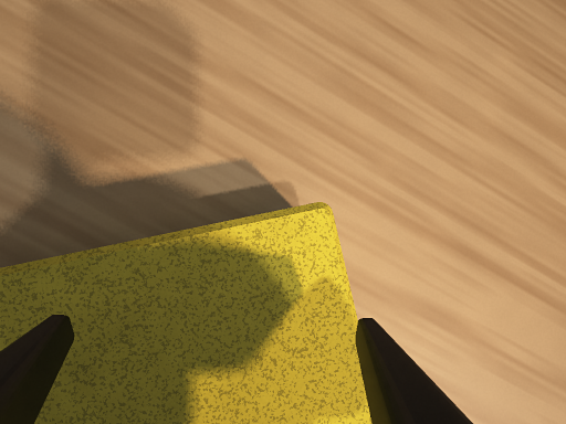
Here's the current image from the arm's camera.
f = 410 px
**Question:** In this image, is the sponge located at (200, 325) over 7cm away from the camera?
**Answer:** Yes

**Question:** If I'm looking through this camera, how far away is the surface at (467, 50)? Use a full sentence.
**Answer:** The distance between the lens and the surface at (467, 50) is 16.8cm.

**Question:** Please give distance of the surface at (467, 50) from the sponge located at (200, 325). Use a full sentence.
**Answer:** In the real scene, the surface at (467, 50) and the sponge located at (200, 325) are separated by 14.8cm, point to point.

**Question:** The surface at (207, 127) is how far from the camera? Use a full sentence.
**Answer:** In camera coordinates, the surface at (207, 127) has a depth of 14.5cm.

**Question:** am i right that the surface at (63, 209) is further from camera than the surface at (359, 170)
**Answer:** No

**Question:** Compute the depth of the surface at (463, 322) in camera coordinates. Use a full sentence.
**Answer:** From where the picture was taken, the surface at (463, 322) is about 15.5cm away.

